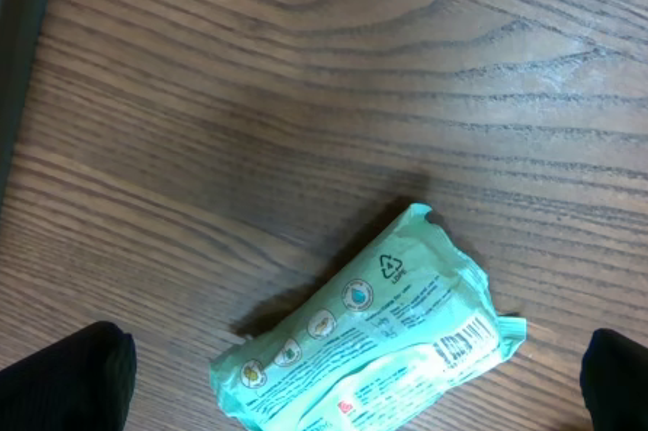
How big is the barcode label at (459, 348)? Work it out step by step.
Actual span ~ 2.4 cm
Edges: (443, 359), (490, 328)
Span in the image = sqrt((490 - 443)**2 + (359 - 328)**2) = 56 px
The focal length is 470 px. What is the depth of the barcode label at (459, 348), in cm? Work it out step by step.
Distance = focal length * actual span / span in the image = 470 * 2.4 / 56 = 20.1 cm
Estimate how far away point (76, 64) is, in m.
0.210
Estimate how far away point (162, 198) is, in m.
0.219
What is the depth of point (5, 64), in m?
0.194
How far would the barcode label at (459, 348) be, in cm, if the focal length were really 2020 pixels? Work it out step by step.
Distance = focal length * actual span / span in the image = 2020 * 2.4 / 56 = 86.6 cm
